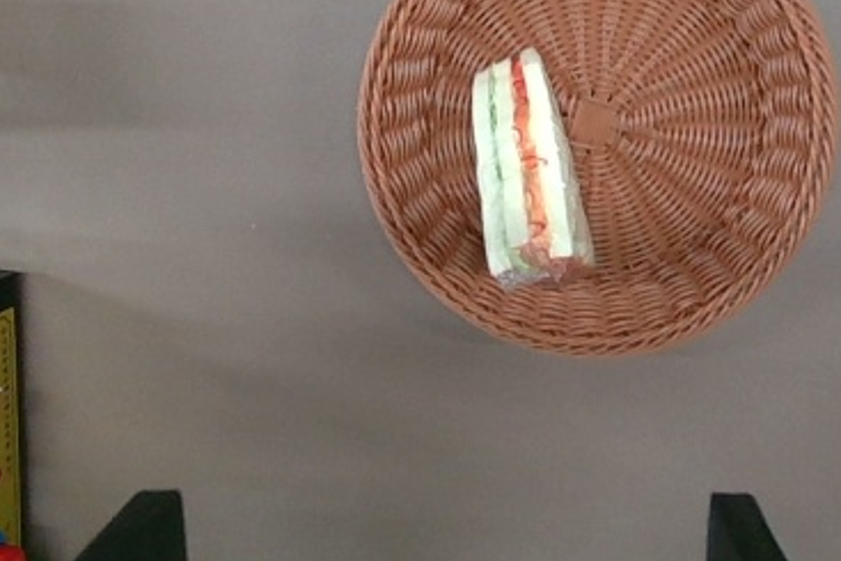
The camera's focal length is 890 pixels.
Prompt: Left of the end effector or right of it, where's the sandwich near (537, 227)?
Response: Relative to the gripper, the sandwich near (537, 227) is on the right.

Prompt: Report the distance the sandwich near (537, 227) lies ahead of the fingertips along the gripper's heading. [millimetres]
Response: The approach-axis offset between the TCP and the sandwich near (537, 227) is 335 millimetres.

